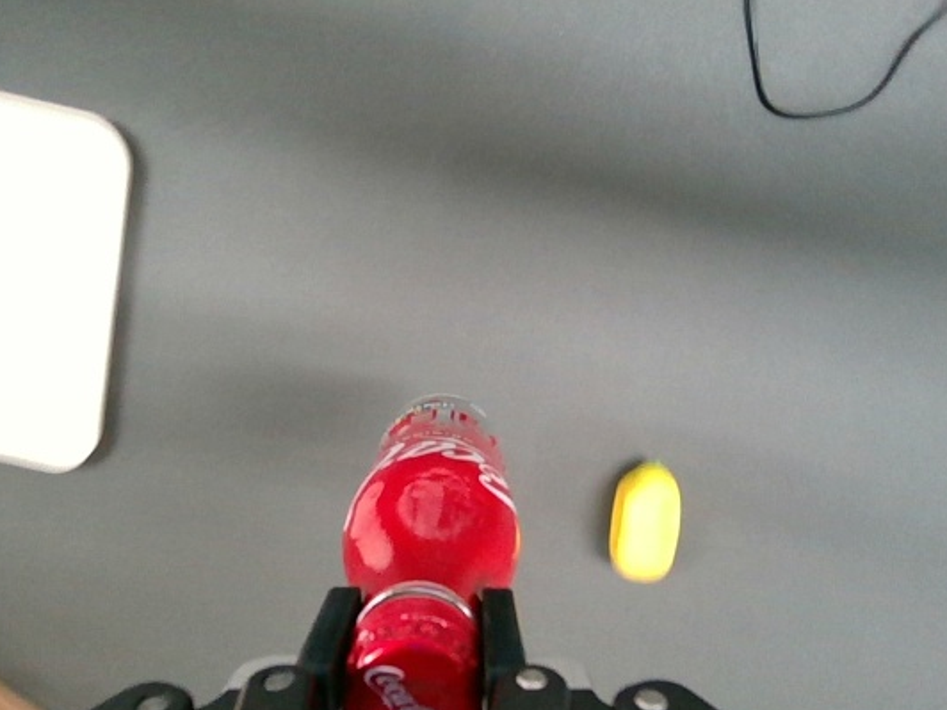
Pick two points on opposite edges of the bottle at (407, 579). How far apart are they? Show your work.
Actual size ≈ 4.1 cm
Edges: (348, 579), (511, 579)
Size in pixels = 511 − 348 = 163 px
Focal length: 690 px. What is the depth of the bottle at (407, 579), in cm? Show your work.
Depth = focal length × actual size / size in pixels = 690 × 4.1 / 163 = 17.4 cm
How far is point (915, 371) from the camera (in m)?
0.503
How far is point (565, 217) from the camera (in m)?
0.486
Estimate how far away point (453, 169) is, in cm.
48.0
